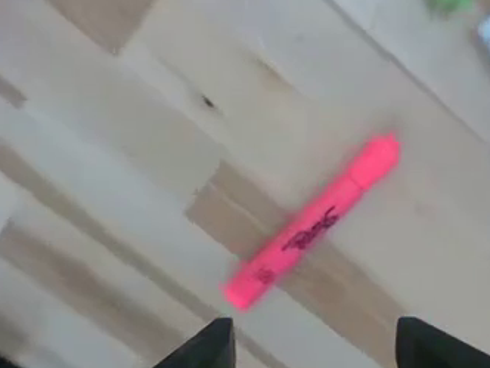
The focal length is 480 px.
**In the approach direction, what's the distance between the fingertips and the pink highlighter-style marker @ x=312, y=223?
1. 39.7 centimetres 2. 23.7 centimetres 3. 14.2 centimetres 4. 8.4 centimetres**
3

